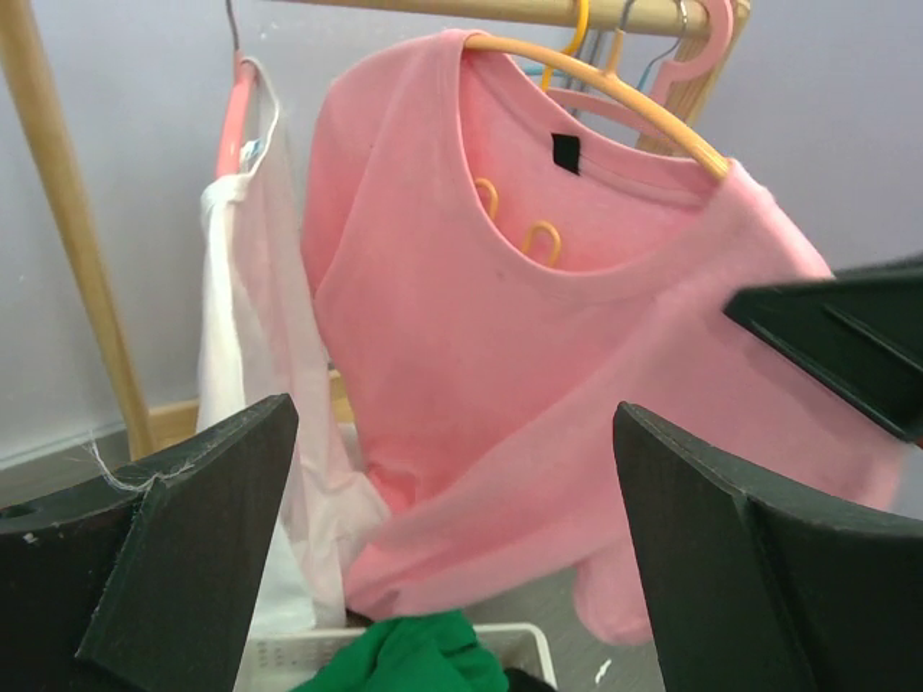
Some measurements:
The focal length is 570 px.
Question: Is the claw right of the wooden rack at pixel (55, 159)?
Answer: Yep.

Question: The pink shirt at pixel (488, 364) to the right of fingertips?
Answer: Yep.

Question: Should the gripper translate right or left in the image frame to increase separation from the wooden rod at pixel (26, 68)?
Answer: right

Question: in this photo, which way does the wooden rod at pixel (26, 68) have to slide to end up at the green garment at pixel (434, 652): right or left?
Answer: right

